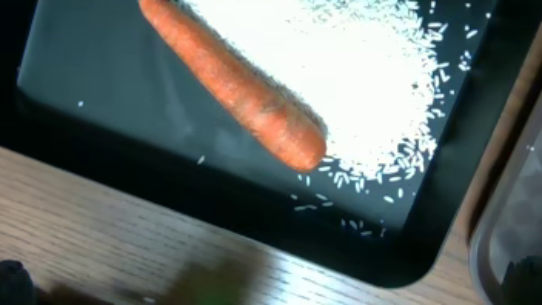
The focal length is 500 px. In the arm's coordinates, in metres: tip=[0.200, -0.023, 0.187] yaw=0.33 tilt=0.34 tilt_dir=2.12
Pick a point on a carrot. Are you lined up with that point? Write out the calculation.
Carrot: at (264, 110)
Spot straight below the gripper: (287, 132)
Error right in the picture ≈ -0.012 m
Error up in the picture ≈ 0.011 m
Picture right, in the arm's axes = (cos(yaw), sin(yaw)) = (cos(0.33), sin(0.33)) = (0.946, 0.324)
Picture up, in the arm's axes = (-sin(yaw), cos(yaw)) = (-0.324, 0.946)
Move = error right * picture right + error up * picture up = -0.012 * (0.946, 0.324) + 0.011 * (-0.324, 0.946) = (-0.015, 0.007) m
Target = tip + move = (0.200, -0.023) + (-0.015, 0.007) = (0.185, -0.016) m
Distance to move = sqrt((-0.015)^2 + 0.007^2) = 0.017 m
Lined up (within 0.02 m)? 0.017 < 0.02, so yes
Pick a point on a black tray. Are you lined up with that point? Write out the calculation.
Black tray: at (79, 102)
Spot straight below the gripper: (287, 132)
Error right in the picture ≈ -0.126 m
Error up in the picture ≈ 0.011 m
Picture right, in the arm's axes = (cos(yaw), sin(yaw)) = (cos(0.33), sin(0.33)) = (0.946, 0.324)
Picture up, in the arm's axes = (-sin(yaw), cos(yaw)) = (-0.324, 0.946)
Move = error right * picture right + error up * picture up = -0.126 * (0.946, 0.324) + 0.011 * (-0.324, 0.946) = (-0.123, -0.030) m
Target = tip + move = (0.200, -0.023) + (-0.123, -0.030) = (0.077, -0.053) m
Distance to move = sqrt((-0.123)^2 + (-0.030)^2) = 0.127 m
Lined up (within 0.02 m)? 0.127 >= 0.02, so no
